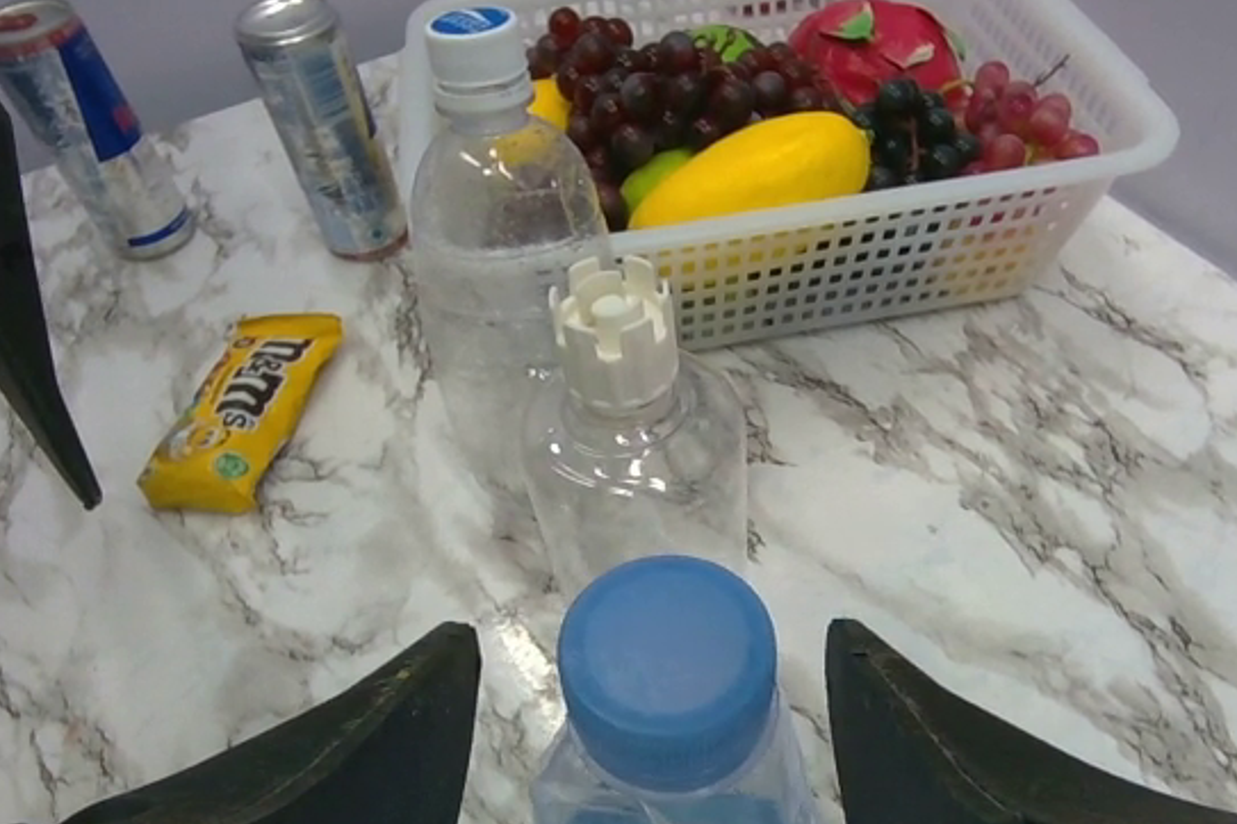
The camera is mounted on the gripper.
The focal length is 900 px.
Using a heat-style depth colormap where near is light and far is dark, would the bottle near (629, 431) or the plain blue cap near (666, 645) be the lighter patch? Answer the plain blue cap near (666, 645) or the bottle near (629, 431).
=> the plain blue cap
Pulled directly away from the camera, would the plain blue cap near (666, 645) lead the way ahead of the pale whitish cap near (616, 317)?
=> no
